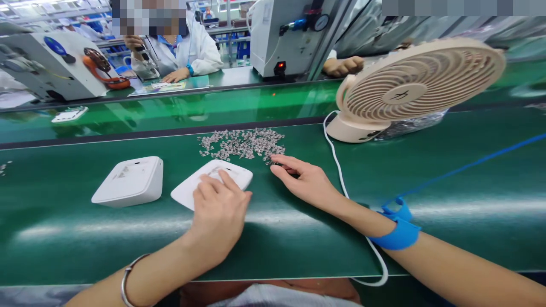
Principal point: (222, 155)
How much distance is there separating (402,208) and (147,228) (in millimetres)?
358

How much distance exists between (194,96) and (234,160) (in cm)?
104.3

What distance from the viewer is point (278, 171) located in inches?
9.02

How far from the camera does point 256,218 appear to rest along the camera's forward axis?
21.0 centimetres

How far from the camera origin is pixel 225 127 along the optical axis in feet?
2.482

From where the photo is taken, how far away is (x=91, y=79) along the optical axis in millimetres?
596

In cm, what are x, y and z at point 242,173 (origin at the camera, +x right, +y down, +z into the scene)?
(3.6, 4.4, 25.1)

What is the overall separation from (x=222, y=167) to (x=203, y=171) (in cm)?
3.7

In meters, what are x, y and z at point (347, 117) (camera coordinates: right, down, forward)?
(0.253, -0.102, 0.278)

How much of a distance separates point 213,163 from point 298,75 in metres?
0.648

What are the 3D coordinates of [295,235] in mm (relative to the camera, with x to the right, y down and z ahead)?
(102, 150, 193)

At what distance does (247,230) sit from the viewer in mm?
199

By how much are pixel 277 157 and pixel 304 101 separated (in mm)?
637

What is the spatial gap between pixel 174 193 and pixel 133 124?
0.859 m

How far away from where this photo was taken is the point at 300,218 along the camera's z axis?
0.684 ft

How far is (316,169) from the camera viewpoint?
0.639ft

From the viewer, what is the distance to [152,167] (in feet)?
0.883

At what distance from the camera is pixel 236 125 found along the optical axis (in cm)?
76.7
